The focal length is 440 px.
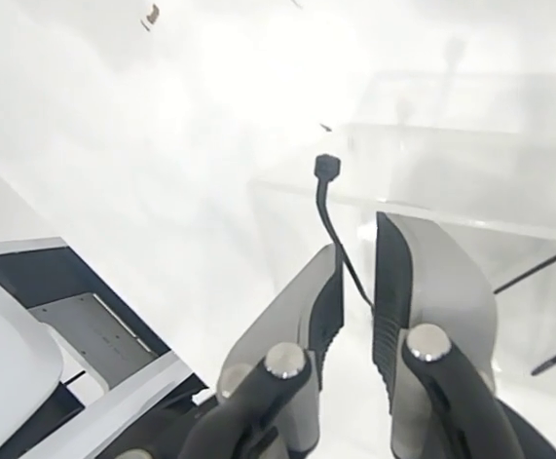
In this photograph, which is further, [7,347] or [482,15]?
[7,347]

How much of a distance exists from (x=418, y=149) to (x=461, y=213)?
22 mm

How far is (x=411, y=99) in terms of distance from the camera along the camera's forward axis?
0.11m

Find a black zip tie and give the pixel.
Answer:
[328, 166]

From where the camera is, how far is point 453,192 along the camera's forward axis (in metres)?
0.12

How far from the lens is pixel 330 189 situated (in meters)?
0.15

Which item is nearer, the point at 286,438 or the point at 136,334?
the point at 286,438

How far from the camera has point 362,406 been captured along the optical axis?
20.2 cm

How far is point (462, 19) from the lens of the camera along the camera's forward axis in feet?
0.32

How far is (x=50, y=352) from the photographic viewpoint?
0.39 meters

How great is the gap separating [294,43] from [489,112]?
0.06m

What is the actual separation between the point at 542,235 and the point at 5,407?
39.2 cm

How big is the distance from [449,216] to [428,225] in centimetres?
2.3

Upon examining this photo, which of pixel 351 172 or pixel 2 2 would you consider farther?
pixel 2 2

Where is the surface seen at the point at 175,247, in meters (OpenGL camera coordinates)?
(-0.049, -0.010, -0.236)

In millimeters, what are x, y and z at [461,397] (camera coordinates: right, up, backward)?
(33, -30, -72)

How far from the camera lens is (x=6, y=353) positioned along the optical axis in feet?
1.22

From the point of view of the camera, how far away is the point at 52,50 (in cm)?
21.5

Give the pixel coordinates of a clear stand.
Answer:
(519, 171)
